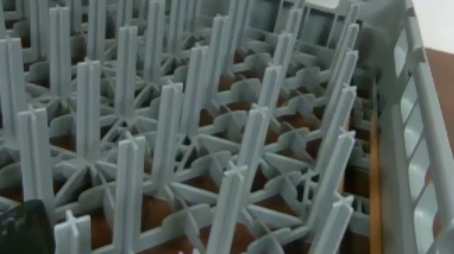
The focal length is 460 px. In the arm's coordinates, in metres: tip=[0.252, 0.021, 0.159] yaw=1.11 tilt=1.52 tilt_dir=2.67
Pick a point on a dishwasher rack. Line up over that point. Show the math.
Dishwasher rack: at (414, 124)
Where the gripper would land: below the picture
Gap right in the picture ≈ 0.115 m
Gap up in the picture ≈ 0.180 m
Picture right, in the arm's axes = (cos(yaw), sin(yaw)) = (cos(1.11), sin(1.11)) = (0.445, 0.896)
Picture up, in the arm's axes = (-sin(yaw), cos(yaw)) = (-0.896, 0.445)
Move = gap right × picture right + gap up × picture up = 0.115 × (0.445, 0.896) + 0.180 × (-0.896, 0.445) = (-0.110, 0.183) m
Goal = tip + move = (0.252, 0.021) + (-0.110, 0.183) = (0.142, 0.204) m
Distance to move = √((-0.110)² + 0.183²) = 0.214 m
Lined up already (within 0.02 m)? 0.214 ≥ 0.02, so no
